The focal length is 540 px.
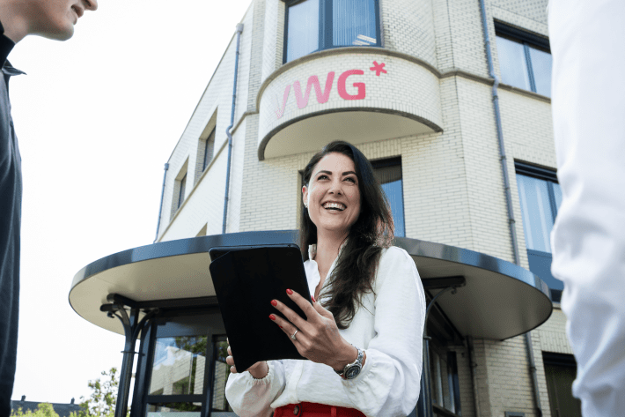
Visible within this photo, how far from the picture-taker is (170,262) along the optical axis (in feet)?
21.9

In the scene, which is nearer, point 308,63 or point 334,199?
point 334,199

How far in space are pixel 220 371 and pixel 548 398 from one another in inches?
221

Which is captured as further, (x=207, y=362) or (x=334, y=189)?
(x=207, y=362)

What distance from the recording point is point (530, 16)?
40.6ft

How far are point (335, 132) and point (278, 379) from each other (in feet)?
26.5

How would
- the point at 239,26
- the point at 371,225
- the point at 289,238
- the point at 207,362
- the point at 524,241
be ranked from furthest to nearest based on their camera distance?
1. the point at 239,26
2. the point at 524,241
3. the point at 207,362
4. the point at 289,238
5. the point at 371,225

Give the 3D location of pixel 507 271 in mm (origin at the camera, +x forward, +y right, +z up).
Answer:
(6836, 2436, -787)

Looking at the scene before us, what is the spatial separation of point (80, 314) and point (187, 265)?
3.79m

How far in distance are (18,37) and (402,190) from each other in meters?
8.96

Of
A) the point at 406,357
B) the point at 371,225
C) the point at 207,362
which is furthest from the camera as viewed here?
the point at 207,362

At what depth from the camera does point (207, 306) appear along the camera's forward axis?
8126 millimetres

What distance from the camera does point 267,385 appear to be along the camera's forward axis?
208 centimetres

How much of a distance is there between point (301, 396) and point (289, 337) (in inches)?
11.1

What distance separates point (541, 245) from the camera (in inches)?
414

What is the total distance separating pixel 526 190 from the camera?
35.8 ft

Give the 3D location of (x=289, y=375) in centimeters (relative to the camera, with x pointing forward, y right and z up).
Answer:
(203, -9, -62)

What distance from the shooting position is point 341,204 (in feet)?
7.99

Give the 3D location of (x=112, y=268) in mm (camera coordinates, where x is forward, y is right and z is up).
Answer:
(6914, -2604, -775)

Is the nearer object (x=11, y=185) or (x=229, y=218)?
(x=11, y=185)

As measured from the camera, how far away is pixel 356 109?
9.25 m

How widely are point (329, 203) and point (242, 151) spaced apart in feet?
29.4

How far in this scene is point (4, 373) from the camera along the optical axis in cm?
108
